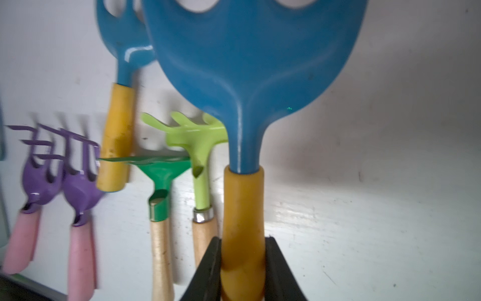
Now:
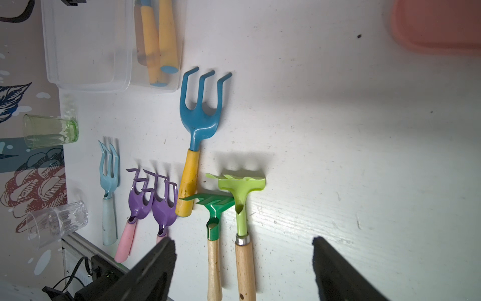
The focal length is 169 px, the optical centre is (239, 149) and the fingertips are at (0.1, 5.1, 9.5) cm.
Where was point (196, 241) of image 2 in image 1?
[135, 227]
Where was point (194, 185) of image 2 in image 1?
[127, 144]
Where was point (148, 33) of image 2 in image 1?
out of view
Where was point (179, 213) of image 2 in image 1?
[104, 187]
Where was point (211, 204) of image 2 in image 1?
[155, 167]
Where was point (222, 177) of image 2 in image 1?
[172, 124]
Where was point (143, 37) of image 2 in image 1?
out of view
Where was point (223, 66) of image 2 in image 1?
out of view
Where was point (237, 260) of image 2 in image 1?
[195, 244]
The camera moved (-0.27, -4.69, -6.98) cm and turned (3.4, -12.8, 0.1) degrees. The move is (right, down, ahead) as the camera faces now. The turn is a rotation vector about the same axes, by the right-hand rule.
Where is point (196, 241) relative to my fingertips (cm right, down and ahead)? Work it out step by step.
Same point in image 1: (135, 227)
Lens distortion: small
With the camera's turn undone = (135, 227) rotated by (-3.4, 12.8, -0.1) degrees = (180, 231)
Disparity in x = 180 - 196 = -16 px
Pixels from centre = 180 - 239 = -59 px
Depth = (focal length × move right - pixels from centre × move ahead) / disparity = (169 × (-0.27) - (-59) × (-6.98)) / (-16) = (-45.63 - 411.82) / (-16) = -457.45 / (-16) = 28.6 cm
Right of the camera ≈ -7.4 cm
Down from the camera ≈ 14.6 cm
From the fingertips = (right, down, depth) - fingertips = (-7.4, 14.6, 28.6) - (0.1, 5.1, 9.5) = (-7.5, 9.5, 19.1) cm
Between the fingers? no
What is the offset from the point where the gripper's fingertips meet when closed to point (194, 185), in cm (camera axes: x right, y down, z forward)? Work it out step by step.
Same point in image 1: (127, 144)
Lens distortion: small, but non-square pixels can throw off triangulation
Estimated depth ≈ 26.1 cm
Right of the camera ≈ -7.0 cm
Down from the camera ≈ 5.3 cm
From the fingertips = (right, down, depth) - fingertips = (-7.0, 5.3, 26.1) - (0.1, 5.1, 9.5) = (-7.1, 0.2, 16.6) cm
Between the fingers? no
